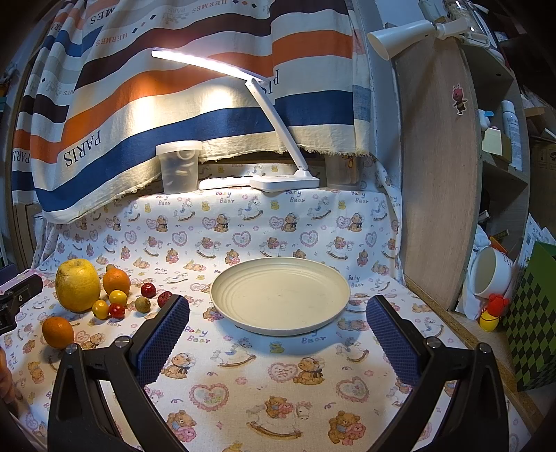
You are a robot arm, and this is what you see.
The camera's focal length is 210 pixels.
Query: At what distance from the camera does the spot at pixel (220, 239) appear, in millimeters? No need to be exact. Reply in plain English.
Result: About 412 mm from the camera.
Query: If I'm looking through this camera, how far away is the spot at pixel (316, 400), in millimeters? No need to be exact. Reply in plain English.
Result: That's 141 mm.
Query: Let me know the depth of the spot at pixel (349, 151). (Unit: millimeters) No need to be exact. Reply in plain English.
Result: I'd say 339 mm.
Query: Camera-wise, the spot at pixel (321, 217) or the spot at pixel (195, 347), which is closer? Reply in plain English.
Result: The spot at pixel (195, 347) sits closer.
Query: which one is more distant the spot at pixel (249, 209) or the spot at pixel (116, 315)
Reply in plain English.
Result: The spot at pixel (249, 209) sits farther back.
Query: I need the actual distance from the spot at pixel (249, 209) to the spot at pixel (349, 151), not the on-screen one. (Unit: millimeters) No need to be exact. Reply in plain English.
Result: Straight line: 211 mm.
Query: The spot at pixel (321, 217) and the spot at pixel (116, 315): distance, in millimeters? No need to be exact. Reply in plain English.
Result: Roughly 391 mm.
